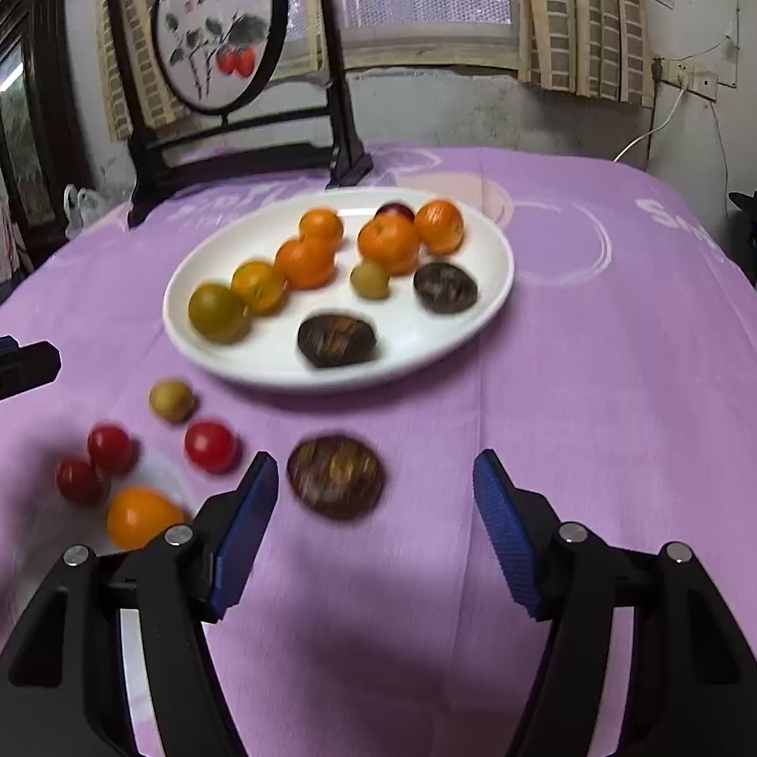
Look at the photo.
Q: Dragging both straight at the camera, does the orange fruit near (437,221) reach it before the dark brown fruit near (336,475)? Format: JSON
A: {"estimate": "no"}
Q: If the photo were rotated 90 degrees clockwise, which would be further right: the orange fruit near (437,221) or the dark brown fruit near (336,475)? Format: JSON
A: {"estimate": "the orange fruit"}
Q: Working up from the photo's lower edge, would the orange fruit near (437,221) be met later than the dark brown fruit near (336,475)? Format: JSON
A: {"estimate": "yes"}
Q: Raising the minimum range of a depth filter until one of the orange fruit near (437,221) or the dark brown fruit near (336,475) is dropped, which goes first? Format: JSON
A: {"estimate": "the dark brown fruit"}
